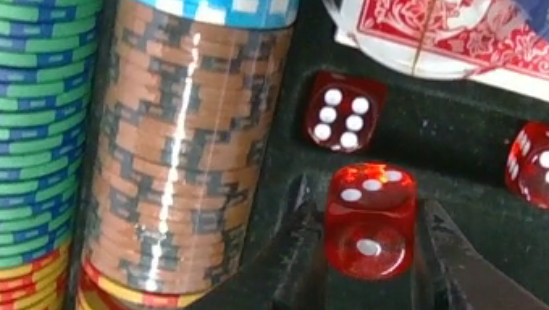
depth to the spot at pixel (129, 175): 0.164 m
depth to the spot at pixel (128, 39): 0.155 m
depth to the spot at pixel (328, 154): 0.177 m
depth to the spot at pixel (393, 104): 0.177 m
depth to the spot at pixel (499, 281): 0.094 m
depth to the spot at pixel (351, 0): 0.155 m
